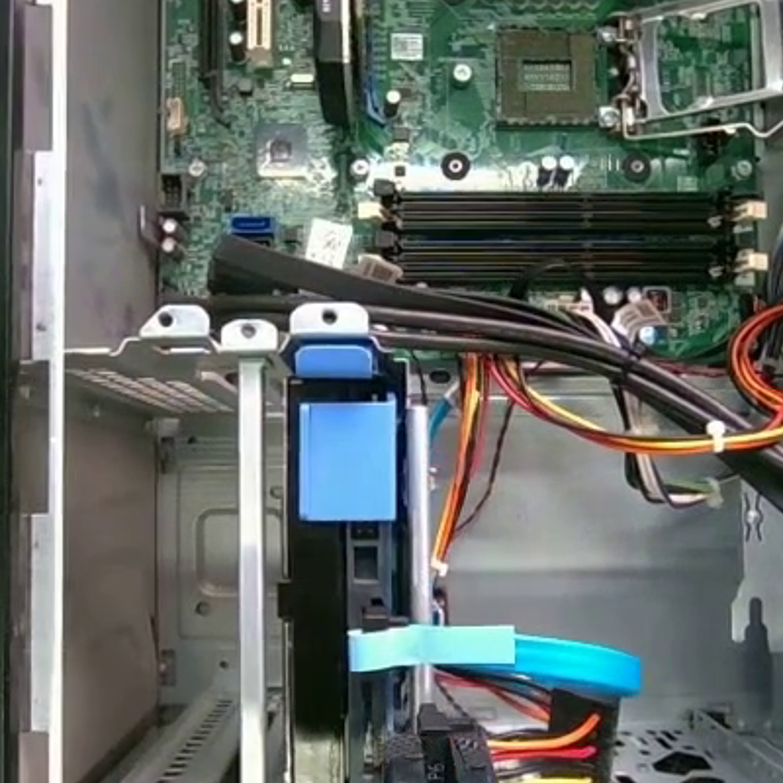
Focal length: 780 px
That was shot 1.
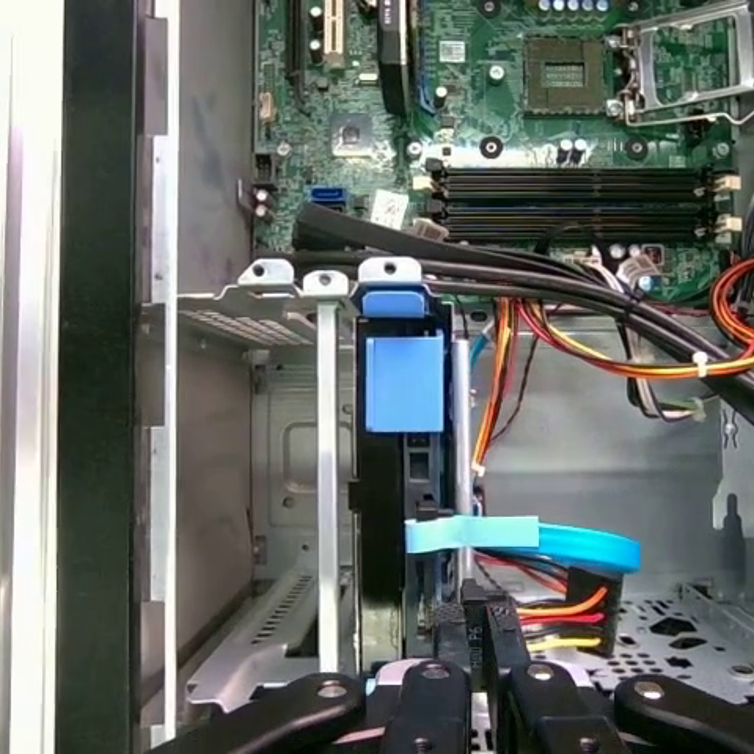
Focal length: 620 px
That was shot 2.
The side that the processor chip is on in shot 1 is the right.
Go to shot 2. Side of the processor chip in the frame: right.
